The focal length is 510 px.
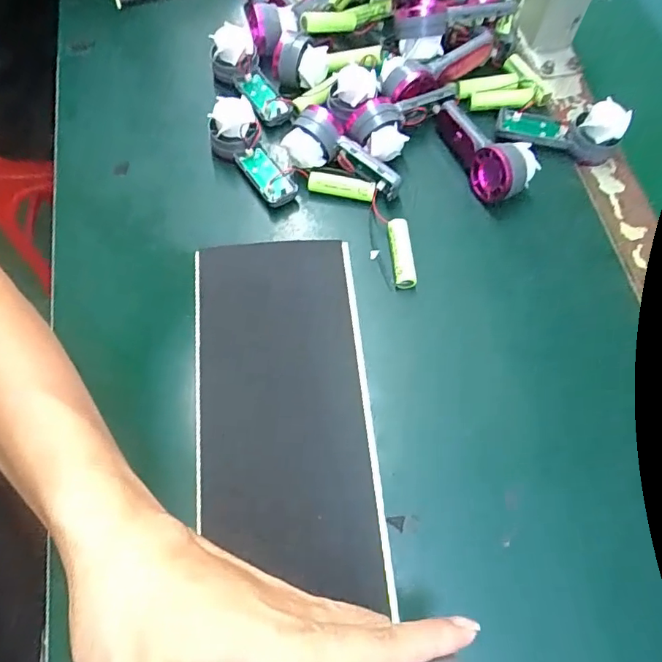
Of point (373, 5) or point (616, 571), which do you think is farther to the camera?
point (373, 5)

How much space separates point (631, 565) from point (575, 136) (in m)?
0.30

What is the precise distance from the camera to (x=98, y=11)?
1.553ft

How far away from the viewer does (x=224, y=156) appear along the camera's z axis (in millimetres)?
395

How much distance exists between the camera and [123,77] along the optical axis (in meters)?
0.46

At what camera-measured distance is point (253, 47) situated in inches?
16.85

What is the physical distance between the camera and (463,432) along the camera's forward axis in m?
0.33

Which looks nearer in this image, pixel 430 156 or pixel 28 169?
pixel 430 156

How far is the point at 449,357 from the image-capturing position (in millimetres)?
349

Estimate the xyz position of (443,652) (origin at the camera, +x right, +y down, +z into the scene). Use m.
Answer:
(0.046, 0.131, 0.209)

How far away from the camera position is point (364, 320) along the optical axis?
355 millimetres

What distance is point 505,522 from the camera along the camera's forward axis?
0.30m

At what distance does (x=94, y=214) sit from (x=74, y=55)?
17.6 cm

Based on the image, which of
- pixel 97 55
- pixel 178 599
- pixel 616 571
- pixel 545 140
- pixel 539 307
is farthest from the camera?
pixel 97 55

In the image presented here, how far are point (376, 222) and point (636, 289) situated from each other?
0.624ft

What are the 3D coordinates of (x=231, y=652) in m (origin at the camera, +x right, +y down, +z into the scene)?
(-0.036, 0.117, 0.187)

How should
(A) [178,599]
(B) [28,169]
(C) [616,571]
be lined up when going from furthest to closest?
(B) [28,169] → (C) [616,571] → (A) [178,599]

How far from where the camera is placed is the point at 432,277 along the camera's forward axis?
37.1cm

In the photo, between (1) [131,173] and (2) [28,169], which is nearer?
(1) [131,173]

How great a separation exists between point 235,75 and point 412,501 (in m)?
0.36

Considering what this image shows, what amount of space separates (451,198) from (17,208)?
87.8 centimetres

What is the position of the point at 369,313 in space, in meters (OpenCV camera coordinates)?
(0.027, -0.012, 0.357)

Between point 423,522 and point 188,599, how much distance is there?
0.15 metres
